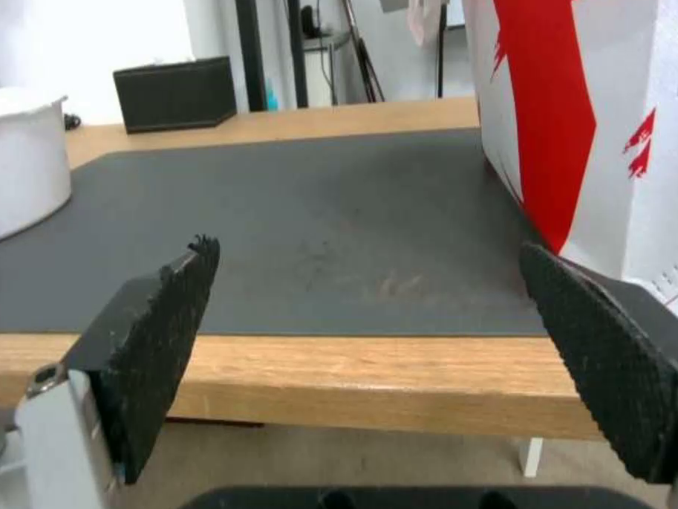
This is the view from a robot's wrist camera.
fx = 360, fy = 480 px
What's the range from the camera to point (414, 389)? Somewhere near 198 mm.
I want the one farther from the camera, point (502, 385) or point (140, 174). Point (140, 174) is deeper.
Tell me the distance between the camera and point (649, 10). About 158 mm.
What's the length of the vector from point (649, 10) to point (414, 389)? Roughly 172 mm in a straight line.
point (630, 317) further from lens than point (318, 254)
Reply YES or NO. NO
